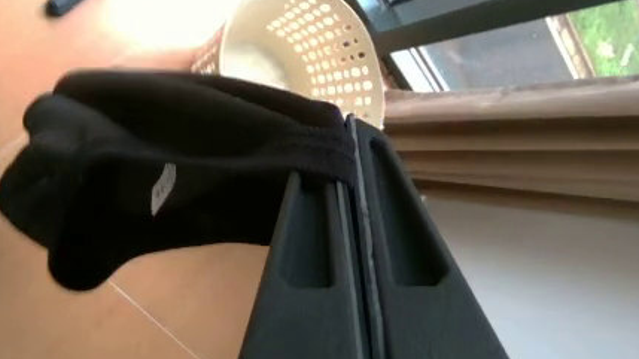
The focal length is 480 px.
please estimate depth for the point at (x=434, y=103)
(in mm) 1165mm
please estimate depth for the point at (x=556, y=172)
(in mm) 971mm
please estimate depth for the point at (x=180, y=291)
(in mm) 1252mm
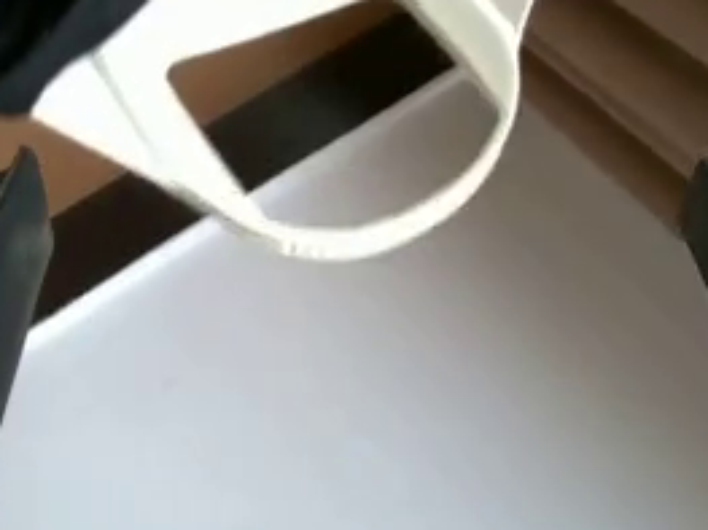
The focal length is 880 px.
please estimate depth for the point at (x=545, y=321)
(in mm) 716mm
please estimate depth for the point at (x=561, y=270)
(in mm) 734mm
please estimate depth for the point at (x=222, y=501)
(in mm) 688mm
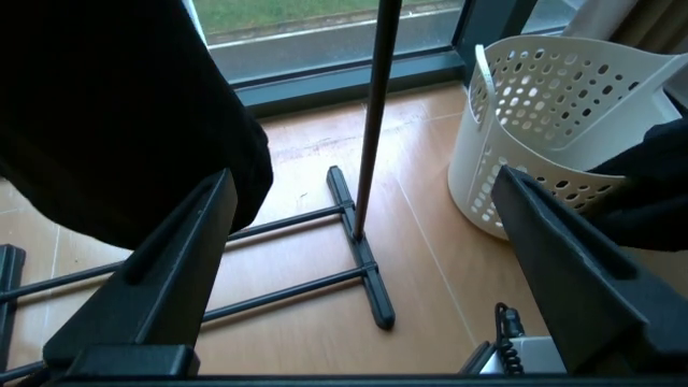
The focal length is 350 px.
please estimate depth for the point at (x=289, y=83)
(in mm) 1043mm
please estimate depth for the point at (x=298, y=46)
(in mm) 985mm
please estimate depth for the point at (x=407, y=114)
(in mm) 1081mm
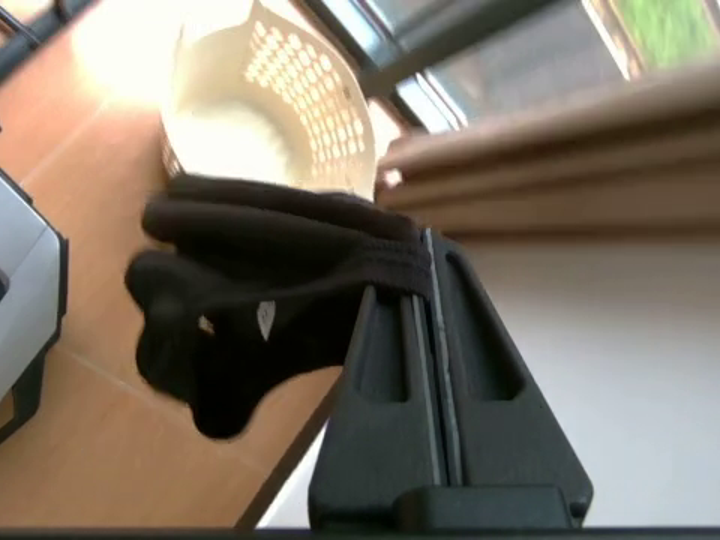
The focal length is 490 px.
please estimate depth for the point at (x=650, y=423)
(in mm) 672mm
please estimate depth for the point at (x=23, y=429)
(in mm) 1032mm
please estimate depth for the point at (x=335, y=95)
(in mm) 1056mm
